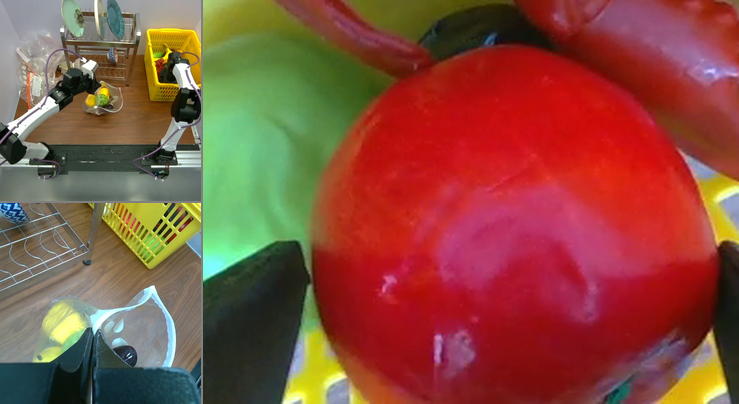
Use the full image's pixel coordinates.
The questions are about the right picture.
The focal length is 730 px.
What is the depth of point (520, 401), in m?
0.113
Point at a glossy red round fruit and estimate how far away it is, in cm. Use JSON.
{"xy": [512, 193], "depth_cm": 11.2}
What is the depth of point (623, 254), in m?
0.114
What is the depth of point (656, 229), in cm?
11.8
